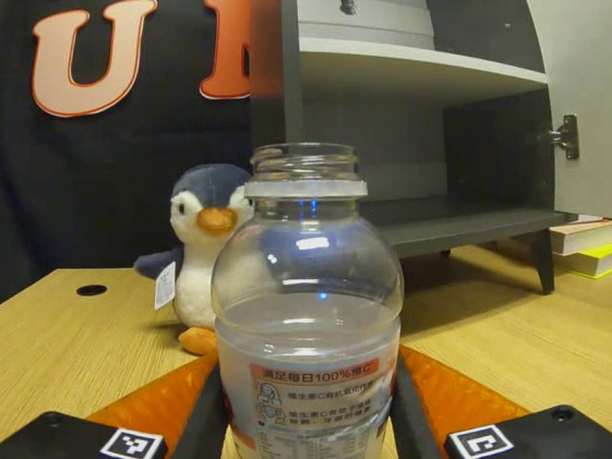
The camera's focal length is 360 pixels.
(1) How far back from the lens is the surface at (343, 180) in inches? Use a full sentence.
Solution: In this image, the depth of the surface at (343, 180) is roughly 4.2 inches.
(2) In terms of distance from the camera, does the surface at (205, 95) exceed the bottle at pixel (308, 341)?
Solution: Yep.
(3) What distance separates the surface at (59, 123) from the camera in inches? Use a full sentence.
Solution: By my estimate, the surface at (59, 123) is 23.3 inches from the camera.
(4) Which has the lower depth value, the surface at (143, 346) or the surface at (436, 0)? Use a full sentence.
Solution: From the camera's viewpoint, the closer of the surface at (143, 346) and the surface at (436, 0) is the surface at (143, 346).
(5) Given the surface at (159, 77) and the surface at (436, 12), return the one closer to the camera. Use a full sentence.
Solution: Comparing how far the surface at (159, 77) and the surface at (436, 12) are from the camera, the nearer is the surface at (436, 12).
(6) Could you work out the distance between the surface at (205, 95) and the bottle at pixel (308, 341) in inches? Use a full sentence.
Solution: Taking depth into account, the surface at (205, 95) and the bottle at pixel (308, 341) are 27.0 inches apart.
(7) Roughly how far is the surface at (343, 180) from the surface at (436, 0) in the actual scene in inches? Use a full sentence.
Solution: Going straight from the surface at (343, 180) to the surface at (436, 0) covers 27.4 inches.
